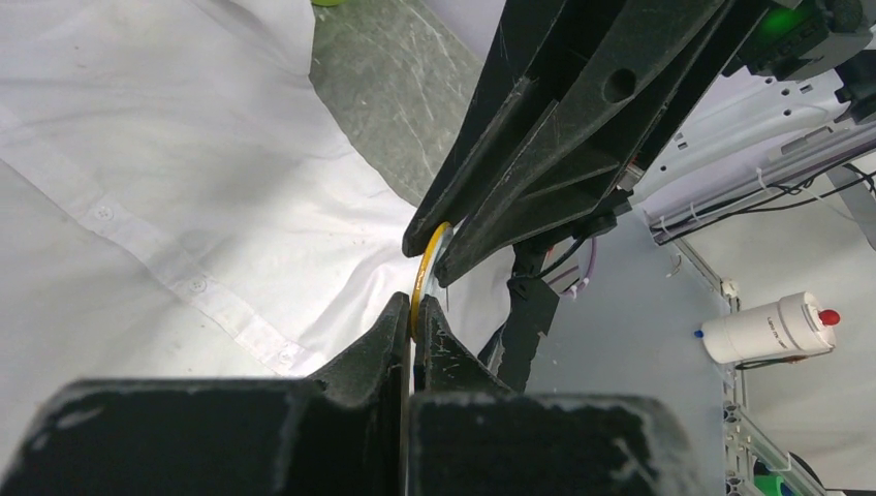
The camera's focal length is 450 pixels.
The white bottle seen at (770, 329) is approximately 8.7 cm in width.
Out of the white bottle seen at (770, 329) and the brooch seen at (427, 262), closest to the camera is the brooch.
